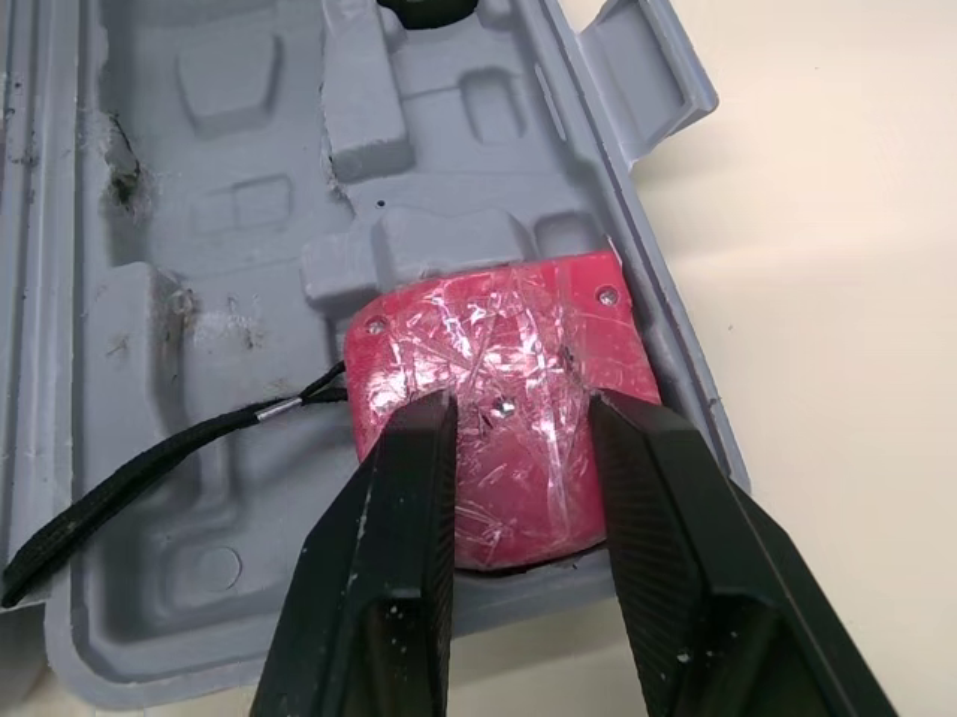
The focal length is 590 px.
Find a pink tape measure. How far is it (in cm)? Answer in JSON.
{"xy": [494, 344], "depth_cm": 11.0}
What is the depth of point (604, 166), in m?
0.13
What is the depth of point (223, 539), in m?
0.11
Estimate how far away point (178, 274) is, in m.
0.14
